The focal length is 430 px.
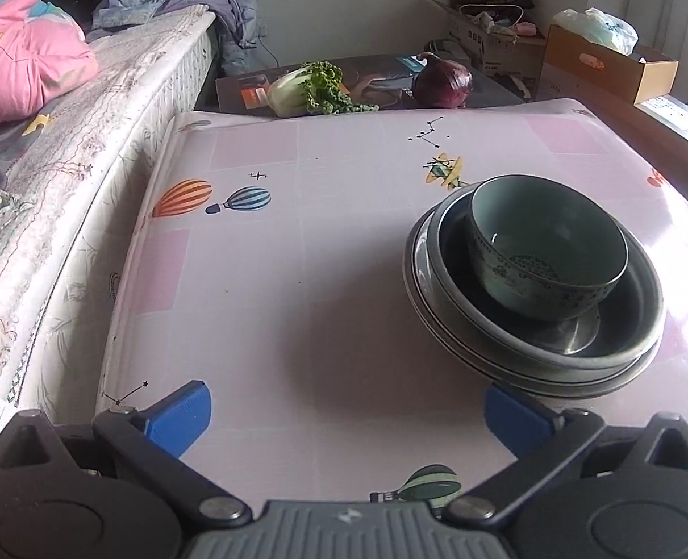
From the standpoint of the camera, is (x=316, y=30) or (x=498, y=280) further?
(x=316, y=30)

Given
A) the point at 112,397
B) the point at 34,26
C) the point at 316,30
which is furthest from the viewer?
the point at 316,30

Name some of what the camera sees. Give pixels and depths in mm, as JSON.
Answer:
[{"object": "cabbage", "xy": [310, 89], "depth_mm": 582}, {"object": "dark deep plate", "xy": [622, 330], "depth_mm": 253}, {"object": "red onion", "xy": [443, 83], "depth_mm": 601}, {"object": "bed", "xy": [32, 171], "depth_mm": 382}, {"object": "pale green bowl", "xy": [549, 245], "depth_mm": 296}, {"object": "pink table", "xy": [287, 296], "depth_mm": 314}]

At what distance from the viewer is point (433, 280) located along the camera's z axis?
0.252 m

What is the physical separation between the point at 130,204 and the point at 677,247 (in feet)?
2.359

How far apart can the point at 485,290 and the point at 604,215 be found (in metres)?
0.115

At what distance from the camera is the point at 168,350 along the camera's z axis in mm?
281

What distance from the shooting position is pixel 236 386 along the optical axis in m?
0.261

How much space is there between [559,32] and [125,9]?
1273 millimetres

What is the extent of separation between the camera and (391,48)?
5.682 ft

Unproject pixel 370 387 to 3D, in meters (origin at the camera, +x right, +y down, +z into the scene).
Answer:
(0.017, 0.068, 0.260)

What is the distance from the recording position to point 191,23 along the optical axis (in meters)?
0.977

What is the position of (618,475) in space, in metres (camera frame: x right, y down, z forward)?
(0.050, 0.036, 0.059)

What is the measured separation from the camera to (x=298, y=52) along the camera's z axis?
1.694 meters

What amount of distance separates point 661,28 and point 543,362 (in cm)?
164.5

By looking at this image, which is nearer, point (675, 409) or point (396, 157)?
point (675, 409)

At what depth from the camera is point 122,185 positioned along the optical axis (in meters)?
0.556

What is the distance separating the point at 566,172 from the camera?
0.436 m
